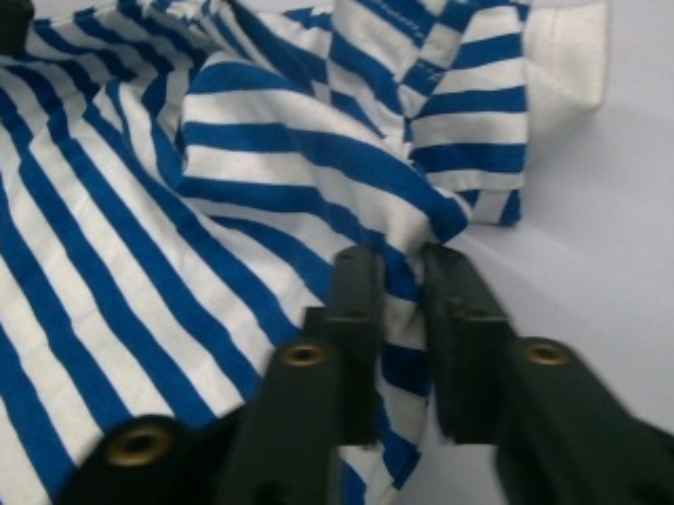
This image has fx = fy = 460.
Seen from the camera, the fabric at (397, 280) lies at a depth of 105 mm.
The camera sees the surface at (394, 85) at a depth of 160 mm.
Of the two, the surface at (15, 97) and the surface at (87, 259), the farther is the surface at (15, 97).
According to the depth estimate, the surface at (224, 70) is 160 mm from the camera.
